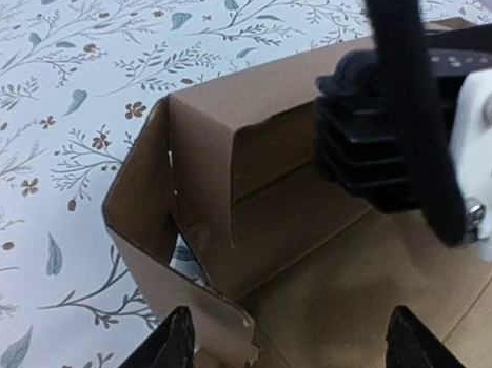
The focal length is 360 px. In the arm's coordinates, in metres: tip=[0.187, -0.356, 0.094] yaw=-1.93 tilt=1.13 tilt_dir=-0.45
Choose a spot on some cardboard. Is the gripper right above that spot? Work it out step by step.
Cardboard: pixel (309, 270)
Spot straight below the gripper: (257, 354)
Offset right in the image ≈ 0.027 m
Offset up in the image ≈ 0.048 m
Image right, in the arm's axes = (cos(yaw), sin(yaw)) = (cos(-1.93), sin(-1.93)) = (-0.352, -0.936)
Image up, in the arm's axes = (-sin(yaw), cos(yaw)) = (0.936, -0.352)
Move = offset right · image right + offset up · image up = 0.027 · (-0.352, -0.936) + 0.048 · (0.936, -0.352) = (0.035, -0.042) m
Target = tip + move = (0.187, -0.356) + (0.035, -0.042) = (0.222, -0.398) m
Length of the move = √(0.035² + (-0.042)²) = 0.055 m
Lined up (within 0.02 m)? 0.055 ≥ 0.02, so no
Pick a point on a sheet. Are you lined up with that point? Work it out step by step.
Sheet: pixel (105, 18)
Spot straight below the gripper: (257, 354)
Offset right in the image ≈ -0.169 m
Offset up in the image ≈ 0.268 m
Image right, in the arm's axes = (cos(yaw), sin(yaw)) = (cos(-1.93), sin(-1.93)) = (-0.352, -0.936)
Image up, in the arm's axes = (-sin(yaw), cos(yaw)) = (0.936, -0.352)
Move = offset right · image right + offset up · image up = -0.169 · (-0.352, -0.936) + 0.268 · (0.936, -0.352) = (0.310, 0.064) m
Target = tip + move = (0.187, -0.356) + (0.310, 0.064) = (0.497, -0.292) m
Length of the move = √(0.310² + 0.064²) = 0.317 m
Lined up (within 0.02 m)? 0.317 ≥ 0.02, so no
